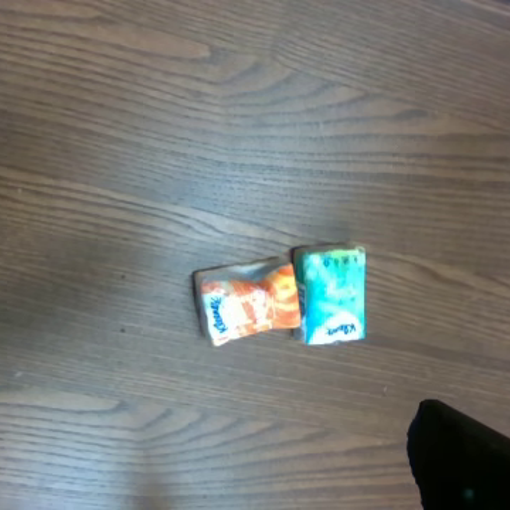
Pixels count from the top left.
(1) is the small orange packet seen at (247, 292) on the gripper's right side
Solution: yes
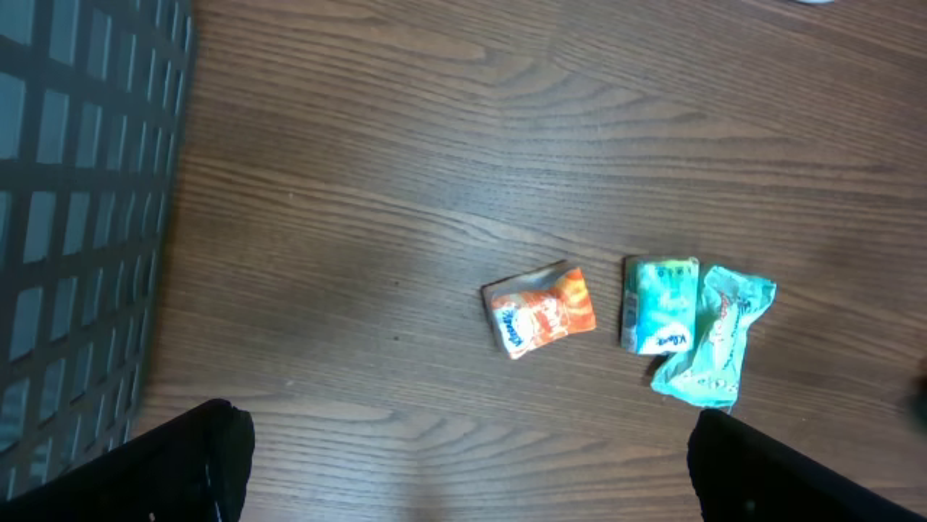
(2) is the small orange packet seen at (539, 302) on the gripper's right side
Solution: yes
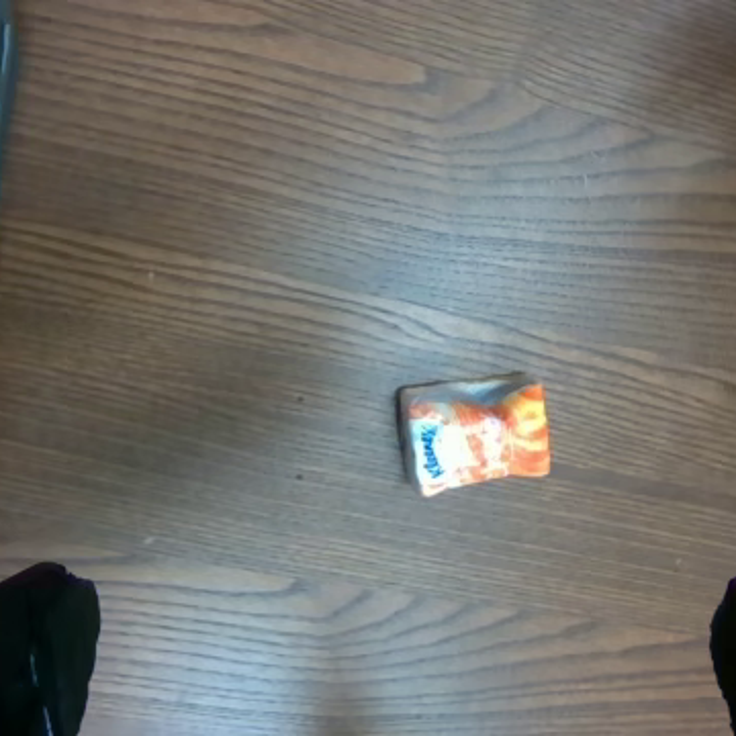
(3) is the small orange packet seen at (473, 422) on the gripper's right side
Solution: yes
